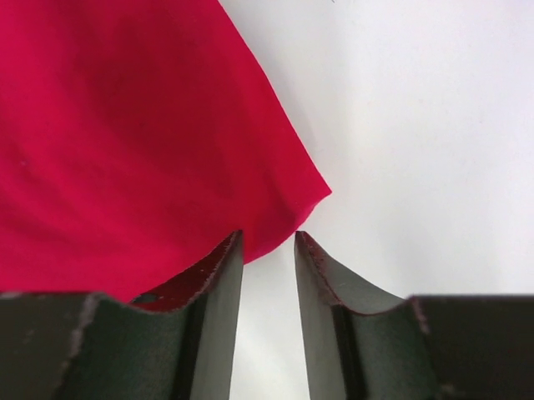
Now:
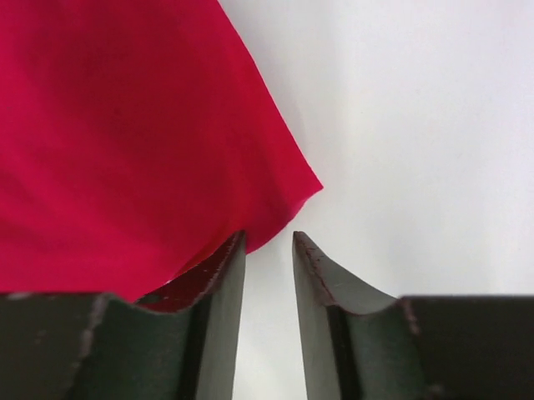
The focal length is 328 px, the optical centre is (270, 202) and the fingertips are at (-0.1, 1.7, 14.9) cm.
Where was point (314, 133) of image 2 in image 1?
[323, 141]
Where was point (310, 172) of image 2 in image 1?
[319, 178]
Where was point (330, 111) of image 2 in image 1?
[338, 120]
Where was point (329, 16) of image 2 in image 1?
[336, 34]
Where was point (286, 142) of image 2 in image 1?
[296, 148]
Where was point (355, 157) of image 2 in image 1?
[363, 164]
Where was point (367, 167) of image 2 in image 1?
[375, 173]
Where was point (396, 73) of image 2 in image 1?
[401, 84]
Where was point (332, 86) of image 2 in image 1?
[340, 97]
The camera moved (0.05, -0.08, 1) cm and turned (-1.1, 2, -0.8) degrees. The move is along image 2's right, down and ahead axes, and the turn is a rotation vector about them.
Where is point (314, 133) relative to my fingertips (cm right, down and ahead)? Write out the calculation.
Match in image 1: (323, 141)
Lens distortion: small
Without the rotation = (323, 141) rotated by (1.1, -2, 0.8) degrees = (312, 135)
Shift in x = 312 - 314 = -2 px, too small to triangulate
Estimated depth: about 15.2 cm
Right of the camera = (x - centre x) * depth / focal length = (314 - 270) * 15.2 / 328 = 2.0 cm
Down from the camera = (y - centre y) * depth / focal length = (133 - 202) * 15.2 / 328 = -3.2 cm
From the fingertips = (right, down, depth) - fingertips = (2.0, -3.2, 15.2) - (-0.1, 1.7, 14.9) = (2.1, -4.9, 0.3) cm
Between the fingers? no
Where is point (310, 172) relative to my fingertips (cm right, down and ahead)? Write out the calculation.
Match in image 1: (319, 178)
Lens distortion: small
Without the rotation = (319, 178) rotated by (1.1, -2, 0.8) degrees = (308, 172)
Shift in x = 308 - 310 = -2 px, too small to triangulate
Estimated depth: about 15.5 cm
Right of the camera = (x - centre x) * depth / focal length = (310 - 270) * 15.5 / 328 = 1.9 cm
Down from the camera = (y - centre y) * depth / focal length = (172 - 202) * 15.5 / 328 = -1.4 cm
From the fingertips = (right, down, depth) - fingertips = (1.9, -1.4, 15.5) - (-0.1, 1.7, 14.9) = (2.0, -3.1, 0.6) cm
Between the fingers? no
